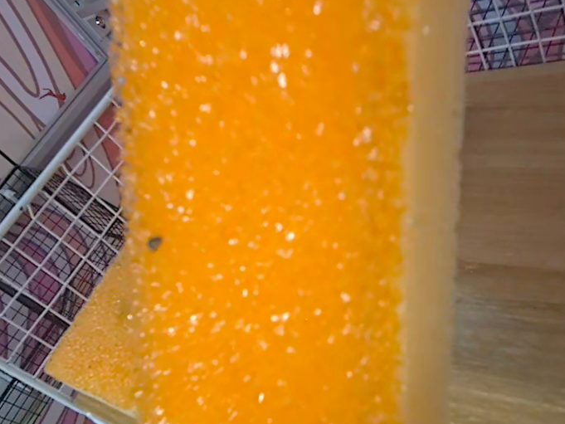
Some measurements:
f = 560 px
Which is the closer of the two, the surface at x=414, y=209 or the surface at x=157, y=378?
The surface at x=414, y=209

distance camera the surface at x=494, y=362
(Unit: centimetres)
15.4 centimeters

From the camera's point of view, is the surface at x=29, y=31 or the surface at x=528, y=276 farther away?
The surface at x=29, y=31

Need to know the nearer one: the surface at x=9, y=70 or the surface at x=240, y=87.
The surface at x=240, y=87

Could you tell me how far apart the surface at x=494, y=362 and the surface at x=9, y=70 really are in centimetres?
69.9 centimeters

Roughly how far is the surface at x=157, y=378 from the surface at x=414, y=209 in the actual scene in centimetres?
6.3 centimeters

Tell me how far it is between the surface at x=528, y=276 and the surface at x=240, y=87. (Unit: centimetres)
11.9 centimeters

